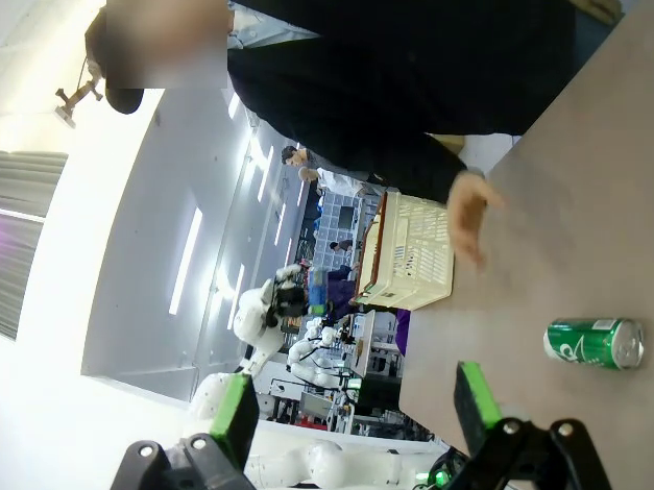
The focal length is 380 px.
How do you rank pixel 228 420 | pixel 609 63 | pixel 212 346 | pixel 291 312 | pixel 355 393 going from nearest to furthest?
pixel 228 420, pixel 609 63, pixel 291 312, pixel 355 393, pixel 212 346

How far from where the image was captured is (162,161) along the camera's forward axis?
8.014ft

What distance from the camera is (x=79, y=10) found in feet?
7.971

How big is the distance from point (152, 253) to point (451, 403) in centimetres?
239.5

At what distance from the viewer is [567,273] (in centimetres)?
41.1

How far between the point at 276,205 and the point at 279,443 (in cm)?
415.9

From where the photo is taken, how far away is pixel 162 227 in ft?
8.623

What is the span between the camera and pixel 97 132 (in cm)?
214.7

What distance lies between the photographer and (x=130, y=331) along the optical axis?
2345 millimetres

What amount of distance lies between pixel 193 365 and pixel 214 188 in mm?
1772

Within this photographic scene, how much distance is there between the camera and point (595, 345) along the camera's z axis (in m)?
0.280

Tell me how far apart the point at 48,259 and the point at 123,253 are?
514 mm

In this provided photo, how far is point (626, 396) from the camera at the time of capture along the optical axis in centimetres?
25.6

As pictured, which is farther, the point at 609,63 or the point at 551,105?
the point at 551,105

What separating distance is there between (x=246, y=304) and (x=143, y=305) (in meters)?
1.785

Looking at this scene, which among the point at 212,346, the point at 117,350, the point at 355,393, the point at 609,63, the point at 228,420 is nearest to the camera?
the point at 228,420

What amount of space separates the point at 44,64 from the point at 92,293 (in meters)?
2.104

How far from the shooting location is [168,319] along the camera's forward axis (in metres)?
2.926

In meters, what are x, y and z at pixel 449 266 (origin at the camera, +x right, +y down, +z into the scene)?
(0.298, 0.051, 0.893)

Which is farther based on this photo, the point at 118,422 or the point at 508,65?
the point at 118,422

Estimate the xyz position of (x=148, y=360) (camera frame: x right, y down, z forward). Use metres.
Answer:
(-1.387, 0.884, 2.630)

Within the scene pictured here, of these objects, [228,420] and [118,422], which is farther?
[118,422]

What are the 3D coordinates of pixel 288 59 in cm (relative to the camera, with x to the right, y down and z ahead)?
(-5.8, -27.5, 51.8)
